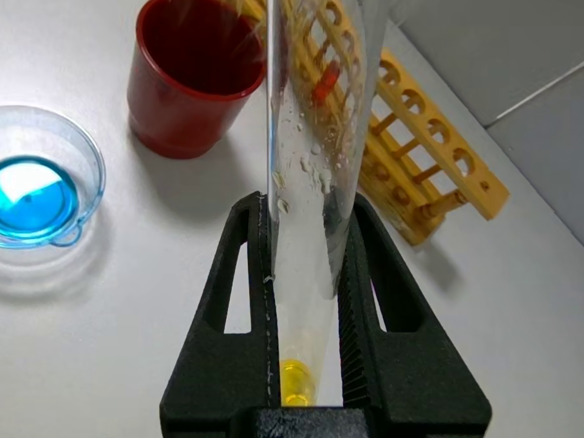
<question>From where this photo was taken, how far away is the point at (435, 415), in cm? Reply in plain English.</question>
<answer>Approximately 10.2 cm.</answer>
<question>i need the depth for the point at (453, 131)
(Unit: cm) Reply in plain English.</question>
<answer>Depth: 33.2 cm.</answer>
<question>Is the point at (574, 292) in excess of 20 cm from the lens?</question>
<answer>Yes.</answer>
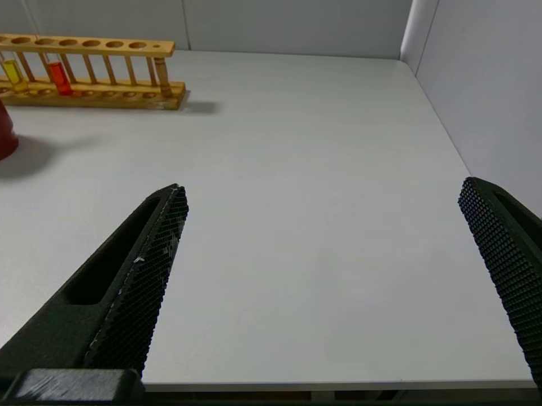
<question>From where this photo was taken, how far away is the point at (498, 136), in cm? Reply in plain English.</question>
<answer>Approximately 39.4 cm.</answer>
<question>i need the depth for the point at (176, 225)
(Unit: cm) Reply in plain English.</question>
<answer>Depth: 11.7 cm.</answer>
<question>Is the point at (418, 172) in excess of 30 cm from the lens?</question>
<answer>Yes.</answer>
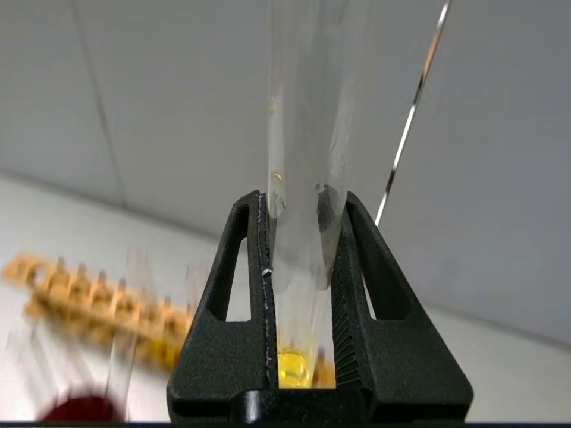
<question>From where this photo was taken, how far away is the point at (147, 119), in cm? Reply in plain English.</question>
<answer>Approximately 50.8 cm.</answer>
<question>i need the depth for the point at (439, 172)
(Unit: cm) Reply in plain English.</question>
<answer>Depth: 42.1 cm.</answer>
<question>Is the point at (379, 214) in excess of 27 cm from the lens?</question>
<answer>Yes.</answer>
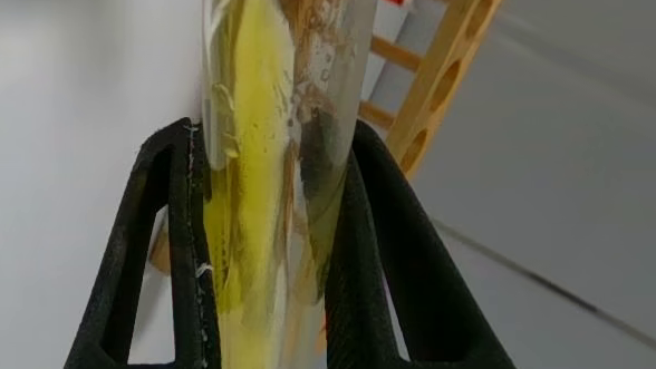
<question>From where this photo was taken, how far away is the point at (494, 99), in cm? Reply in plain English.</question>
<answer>Approximately 48.5 cm.</answer>
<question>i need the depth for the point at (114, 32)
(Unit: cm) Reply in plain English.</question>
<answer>Depth: 23.5 cm.</answer>
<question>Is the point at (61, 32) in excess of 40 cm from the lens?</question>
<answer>No.</answer>
